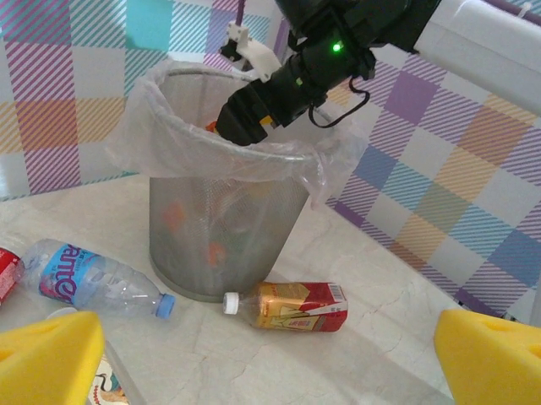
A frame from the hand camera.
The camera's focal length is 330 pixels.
Operator: Left or right: where is the white cap at 232,297 relative to the jaws?
Robot: Left
Operator: Estimate how much forward motion is left before the fingertips draw level with the white cap at 232,297. Roughly is fine. Don't use digits.
Robot: Thirty centimetres
